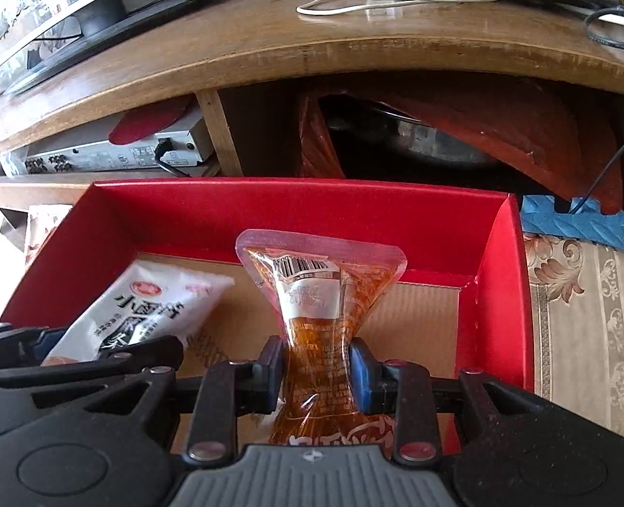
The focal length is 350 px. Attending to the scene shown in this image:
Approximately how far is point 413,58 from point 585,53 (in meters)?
0.10

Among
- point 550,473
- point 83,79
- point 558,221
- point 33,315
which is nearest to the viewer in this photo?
point 550,473

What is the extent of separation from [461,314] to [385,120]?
0.18 m

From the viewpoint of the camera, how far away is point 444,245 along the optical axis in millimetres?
185

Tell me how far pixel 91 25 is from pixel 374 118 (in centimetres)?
56.3

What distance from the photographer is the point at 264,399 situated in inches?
3.62

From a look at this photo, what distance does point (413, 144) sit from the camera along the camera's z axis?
0.31m

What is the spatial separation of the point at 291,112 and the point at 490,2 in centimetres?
19.0

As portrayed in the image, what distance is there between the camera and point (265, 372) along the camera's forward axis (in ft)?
0.33

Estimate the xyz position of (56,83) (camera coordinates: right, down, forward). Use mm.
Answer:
(-298, -201, 304)

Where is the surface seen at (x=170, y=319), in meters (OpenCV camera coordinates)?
(-0.072, 0.033, 0.171)

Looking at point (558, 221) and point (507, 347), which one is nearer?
point (507, 347)

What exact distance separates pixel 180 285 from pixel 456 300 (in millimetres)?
159

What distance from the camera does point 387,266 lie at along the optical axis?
14.6 centimetres

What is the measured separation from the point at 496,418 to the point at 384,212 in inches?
5.08

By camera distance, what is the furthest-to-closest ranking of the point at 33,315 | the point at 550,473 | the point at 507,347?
the point at 33,315 → the point at 507,347 → the point at 550,473

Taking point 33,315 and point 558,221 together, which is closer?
point 33,315

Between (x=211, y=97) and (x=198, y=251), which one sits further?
(x=198, y=251)

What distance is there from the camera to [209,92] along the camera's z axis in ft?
0.73

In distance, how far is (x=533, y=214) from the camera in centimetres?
22.7

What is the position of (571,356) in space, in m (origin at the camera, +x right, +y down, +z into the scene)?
(0.145, 0.057, 0.156)

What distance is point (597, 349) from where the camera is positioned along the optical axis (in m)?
0.15

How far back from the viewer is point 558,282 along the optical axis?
0.18m
